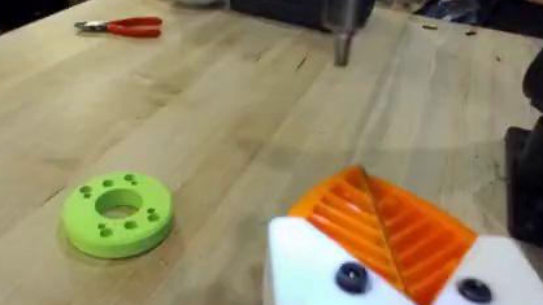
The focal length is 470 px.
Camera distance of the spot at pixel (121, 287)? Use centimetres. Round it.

34 cm

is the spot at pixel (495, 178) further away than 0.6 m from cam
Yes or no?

No

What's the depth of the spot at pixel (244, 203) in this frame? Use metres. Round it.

0.43 m

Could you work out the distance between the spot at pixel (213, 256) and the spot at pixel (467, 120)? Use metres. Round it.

0.39 m

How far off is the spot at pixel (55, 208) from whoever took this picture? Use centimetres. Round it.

40 cm

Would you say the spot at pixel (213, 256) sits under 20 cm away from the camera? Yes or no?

No

